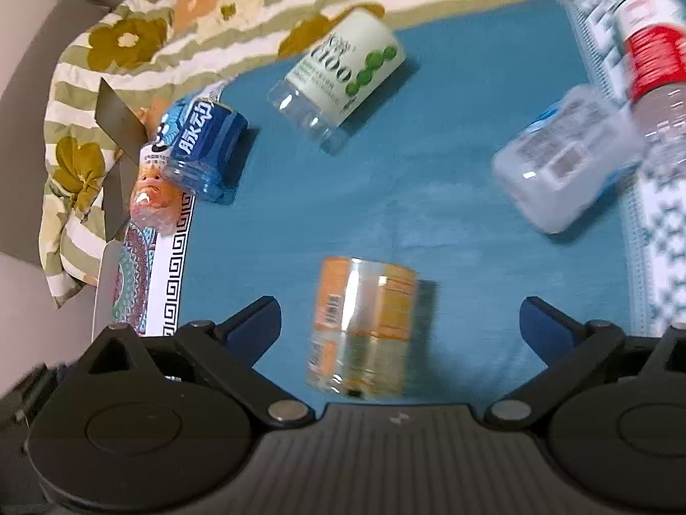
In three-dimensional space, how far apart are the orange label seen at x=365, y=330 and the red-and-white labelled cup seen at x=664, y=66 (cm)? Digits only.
24.0
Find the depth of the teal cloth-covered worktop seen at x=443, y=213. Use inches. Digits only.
10.4
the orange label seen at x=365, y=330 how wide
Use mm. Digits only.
56
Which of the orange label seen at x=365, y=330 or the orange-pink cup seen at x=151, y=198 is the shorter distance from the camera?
orange label
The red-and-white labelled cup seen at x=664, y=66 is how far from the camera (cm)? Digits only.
17.8
